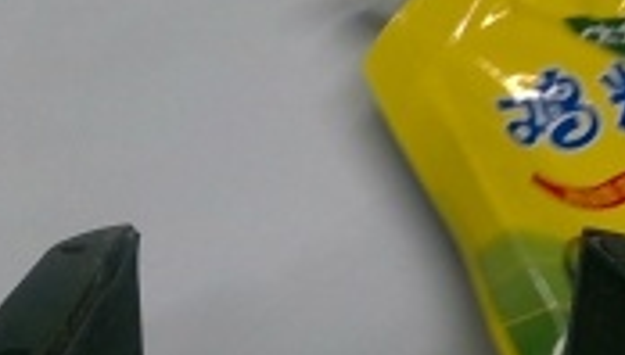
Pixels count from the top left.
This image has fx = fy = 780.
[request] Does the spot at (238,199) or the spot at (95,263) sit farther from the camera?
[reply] the spot at (238,199)
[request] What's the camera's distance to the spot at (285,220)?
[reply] 6.3 inches
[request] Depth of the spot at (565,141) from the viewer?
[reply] 6.5 inches
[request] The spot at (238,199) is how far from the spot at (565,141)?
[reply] 2.7 inches
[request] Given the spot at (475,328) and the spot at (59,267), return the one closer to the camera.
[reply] the spot at (59,267)
